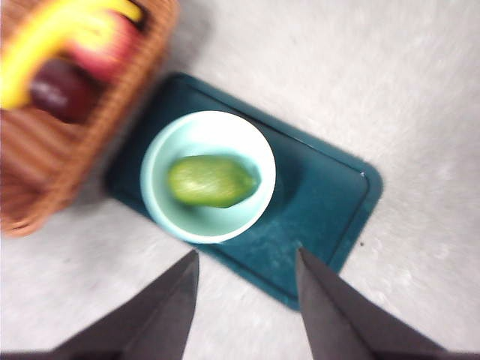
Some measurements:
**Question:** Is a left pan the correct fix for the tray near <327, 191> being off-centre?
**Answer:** no

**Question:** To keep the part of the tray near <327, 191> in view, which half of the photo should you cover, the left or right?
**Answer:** left

